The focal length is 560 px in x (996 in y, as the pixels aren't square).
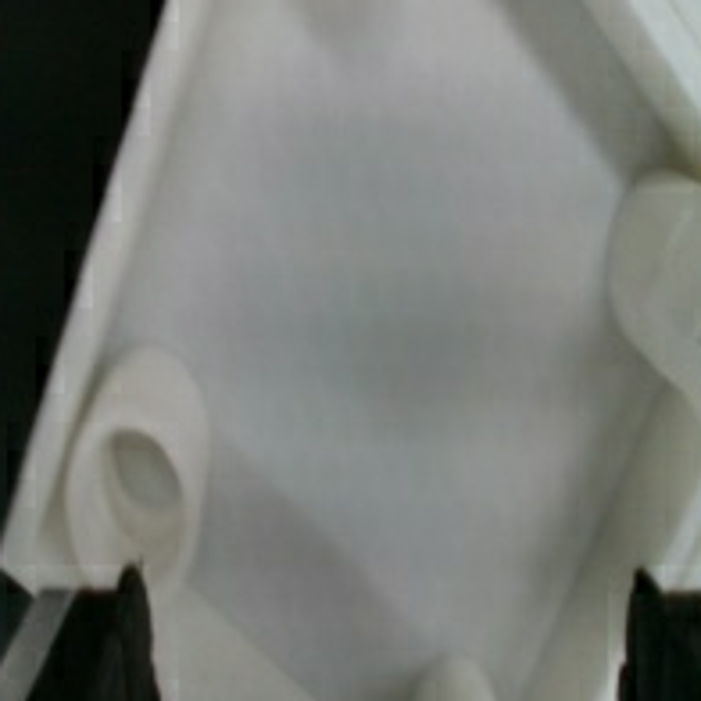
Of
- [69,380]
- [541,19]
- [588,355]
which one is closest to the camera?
[69,380]

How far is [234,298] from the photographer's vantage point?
16.9cm

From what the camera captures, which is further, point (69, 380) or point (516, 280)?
point (516, 280)

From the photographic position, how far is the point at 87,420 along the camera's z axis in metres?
0.146

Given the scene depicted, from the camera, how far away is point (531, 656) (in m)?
0.203

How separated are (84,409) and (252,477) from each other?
5.1cm

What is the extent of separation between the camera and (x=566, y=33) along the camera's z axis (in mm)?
167

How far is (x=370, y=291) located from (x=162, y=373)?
0.062 metres

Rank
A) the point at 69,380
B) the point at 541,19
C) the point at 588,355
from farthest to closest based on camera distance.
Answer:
the point at 588,355
the point at 541,19
the point at 69,380

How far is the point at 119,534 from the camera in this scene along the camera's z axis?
0.160 m

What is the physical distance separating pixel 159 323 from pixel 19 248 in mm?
40

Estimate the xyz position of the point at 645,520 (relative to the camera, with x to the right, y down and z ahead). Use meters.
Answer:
(0.095, 0.031, 0.182)

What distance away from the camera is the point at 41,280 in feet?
0.537

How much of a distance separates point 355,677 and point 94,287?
0.372 ft

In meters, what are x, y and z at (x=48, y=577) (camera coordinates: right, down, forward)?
(-0.080, 0.034, 0.151)

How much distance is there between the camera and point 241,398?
0.175 meters

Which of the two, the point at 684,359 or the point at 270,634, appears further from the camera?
the point at 270,634

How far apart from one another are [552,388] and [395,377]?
0.053m

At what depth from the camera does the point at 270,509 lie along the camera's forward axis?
183mm

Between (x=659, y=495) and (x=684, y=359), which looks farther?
(x=659, y=495)

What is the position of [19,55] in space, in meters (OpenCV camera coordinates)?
(-0.089, -0.045, 0.152)

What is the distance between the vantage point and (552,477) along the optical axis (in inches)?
7.55
